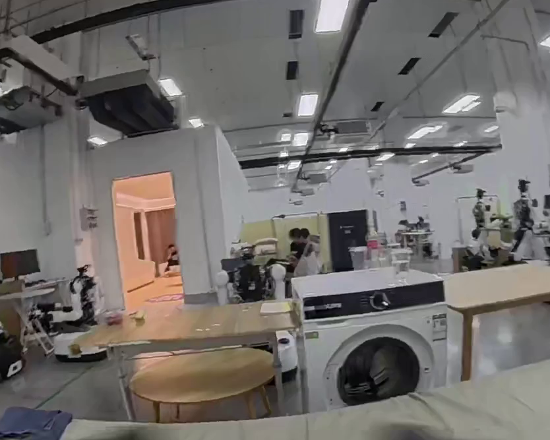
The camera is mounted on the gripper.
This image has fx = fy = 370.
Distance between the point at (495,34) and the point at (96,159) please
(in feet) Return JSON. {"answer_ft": 25.4}
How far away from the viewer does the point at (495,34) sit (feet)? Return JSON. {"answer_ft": 19.0}
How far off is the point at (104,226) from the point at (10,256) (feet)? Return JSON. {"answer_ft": 6.7}
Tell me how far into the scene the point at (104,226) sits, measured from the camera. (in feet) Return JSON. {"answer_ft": 20.7}
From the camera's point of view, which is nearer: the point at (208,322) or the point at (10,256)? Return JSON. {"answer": "point at (208,322)"}
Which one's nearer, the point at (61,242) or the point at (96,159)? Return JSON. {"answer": "point at (61,242)"}
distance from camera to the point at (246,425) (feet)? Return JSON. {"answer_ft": 3.1}
